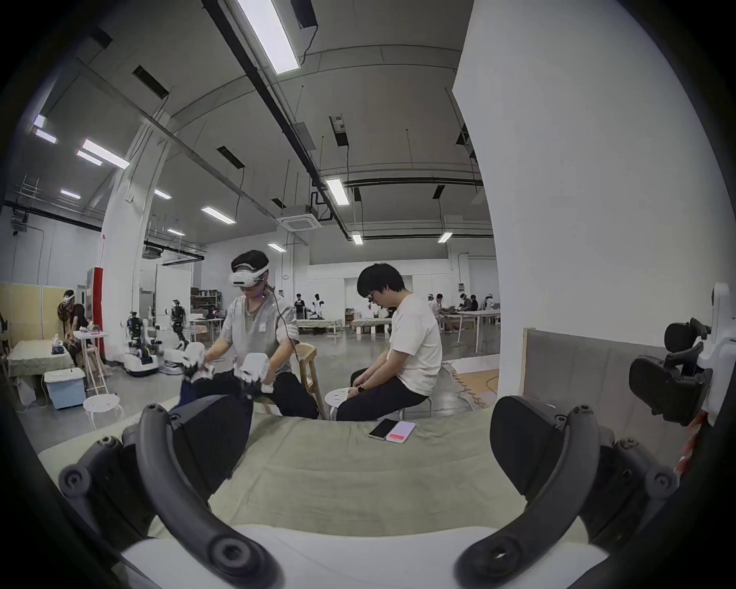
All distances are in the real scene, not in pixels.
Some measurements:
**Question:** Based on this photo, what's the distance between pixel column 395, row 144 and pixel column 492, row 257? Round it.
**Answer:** Roughly 6.3 meters

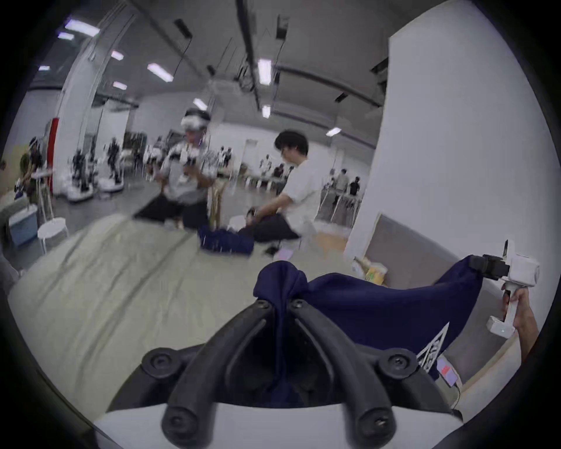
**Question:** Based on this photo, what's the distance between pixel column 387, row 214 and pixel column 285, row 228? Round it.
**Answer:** Roughly 0.8 meters

